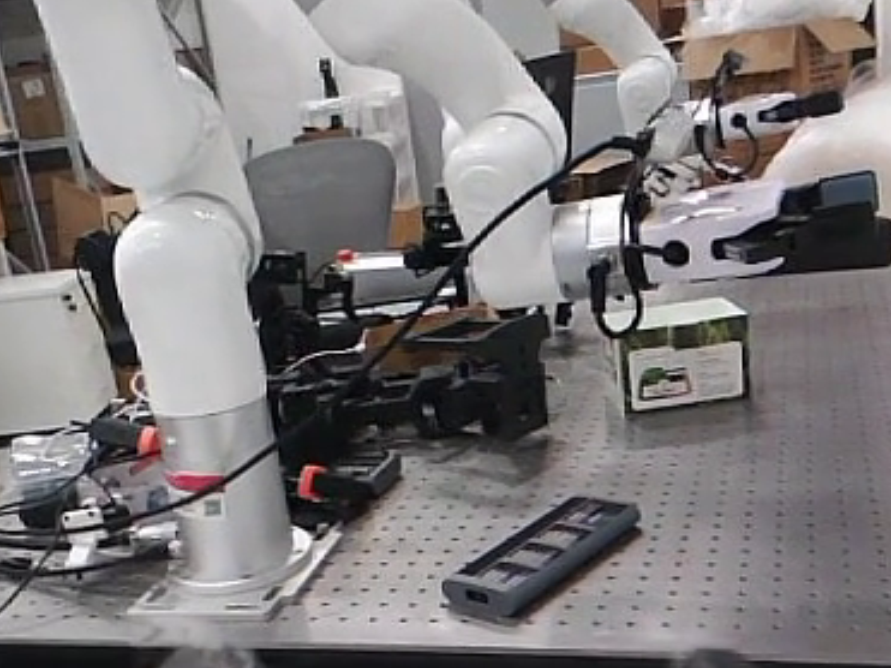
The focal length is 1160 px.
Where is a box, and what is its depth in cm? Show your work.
Pixel: (688, 354)
Endpoints: (615, 365), (748, 344)
Size in pixels = √((748 - 615)² + (365 - 344)²) = 135 px
Actual size ≈ 14.7 cm
Depth = focal length × actual size / size in pixels = 1160 × 14.7 / 135 = 126.3 cm
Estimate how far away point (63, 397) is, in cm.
375.8
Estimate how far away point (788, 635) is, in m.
0.799
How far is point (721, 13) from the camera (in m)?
2.887
